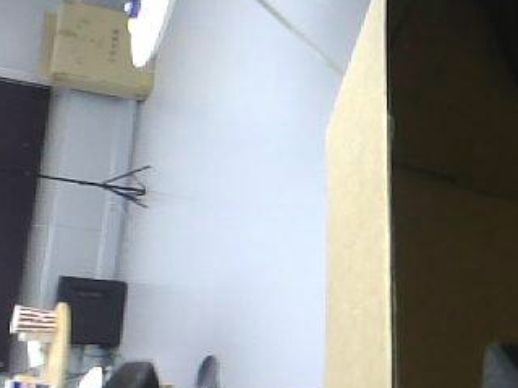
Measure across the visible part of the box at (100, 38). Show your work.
True span ≈ 66.9 cm
Endpoints: (92, 90), (106, 9)
Span in the image = √((106 - 92)² + (90 - 9)²) = 82 px
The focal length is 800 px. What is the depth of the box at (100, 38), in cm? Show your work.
Depth = focal length × true span / span in the image = 800 × 66.9 / 82 = 652.7 cm
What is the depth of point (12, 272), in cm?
590.3
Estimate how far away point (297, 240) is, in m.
3.337
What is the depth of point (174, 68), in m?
5.684
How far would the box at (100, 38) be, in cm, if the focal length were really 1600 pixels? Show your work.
Depth = focal length × true span / span in the image = 1600 × 66.9 / 82 = 1305.4 cm
